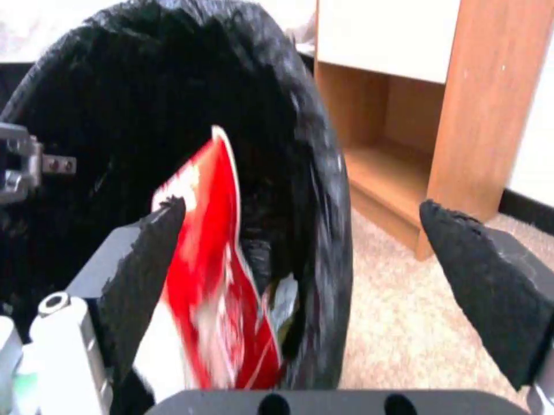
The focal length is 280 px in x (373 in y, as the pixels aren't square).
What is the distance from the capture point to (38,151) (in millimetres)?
192

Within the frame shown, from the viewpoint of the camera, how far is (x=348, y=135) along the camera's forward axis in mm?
901

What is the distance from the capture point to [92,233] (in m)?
0.264

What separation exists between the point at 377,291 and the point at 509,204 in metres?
0.457

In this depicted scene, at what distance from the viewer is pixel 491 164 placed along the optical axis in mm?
635

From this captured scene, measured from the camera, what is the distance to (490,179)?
2.140 ft

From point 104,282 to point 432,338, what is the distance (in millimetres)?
510

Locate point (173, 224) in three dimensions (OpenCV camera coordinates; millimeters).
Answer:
(-42, 5, 113)

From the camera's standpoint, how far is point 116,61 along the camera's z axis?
223 millimetres

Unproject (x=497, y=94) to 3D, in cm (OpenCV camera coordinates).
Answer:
(44.1, -17.2, 56.2)

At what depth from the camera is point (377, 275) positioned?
1.879 feet

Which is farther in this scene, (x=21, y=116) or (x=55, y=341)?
(x=21, y=116)

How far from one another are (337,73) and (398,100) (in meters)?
0.243

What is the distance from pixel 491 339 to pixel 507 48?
25.04 inches

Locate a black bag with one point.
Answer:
(311, 172)

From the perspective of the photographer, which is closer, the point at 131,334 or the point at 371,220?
the point at 131,334

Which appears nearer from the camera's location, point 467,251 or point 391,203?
point 467,251

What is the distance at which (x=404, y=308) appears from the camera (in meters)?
0.509
